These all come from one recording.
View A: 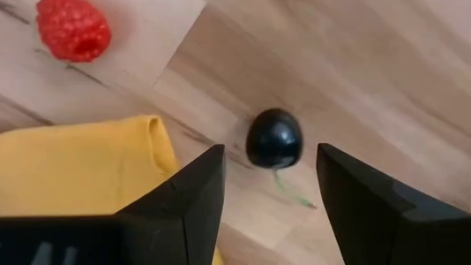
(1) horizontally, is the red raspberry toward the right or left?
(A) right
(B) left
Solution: (B)
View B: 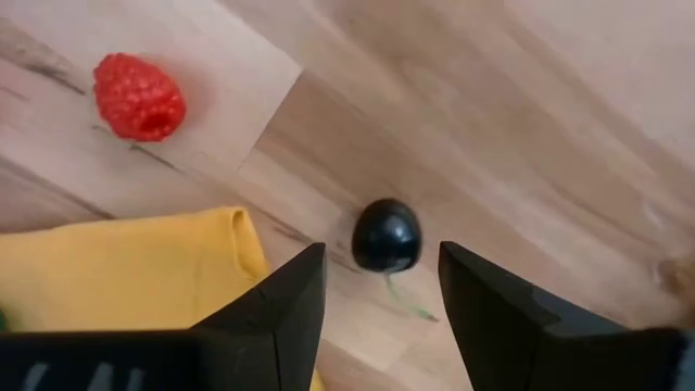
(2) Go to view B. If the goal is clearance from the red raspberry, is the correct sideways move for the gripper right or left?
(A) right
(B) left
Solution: (A)
